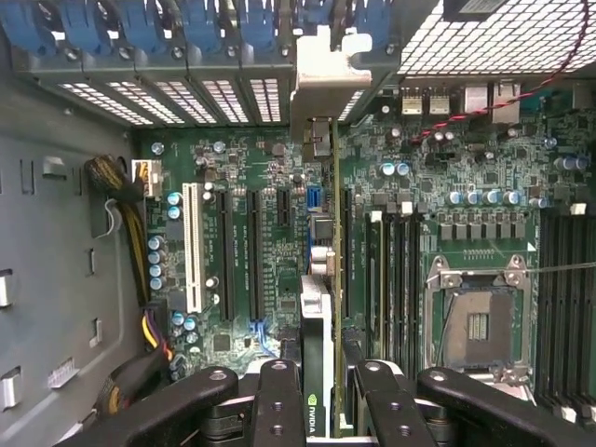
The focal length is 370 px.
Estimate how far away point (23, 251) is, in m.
0.15
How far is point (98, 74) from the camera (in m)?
0.14
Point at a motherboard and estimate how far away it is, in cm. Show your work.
Position in the image: (443, 209)
Edges: (149, 247), (540, 247)
Size in pixels = 540 - 149 = 391 px
Actual size ~ 27.3 cm
Distance = focal length * actual size / size in pixels = 370 * 27.3 / 391 = 25.8 cm
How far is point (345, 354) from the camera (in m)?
0.13
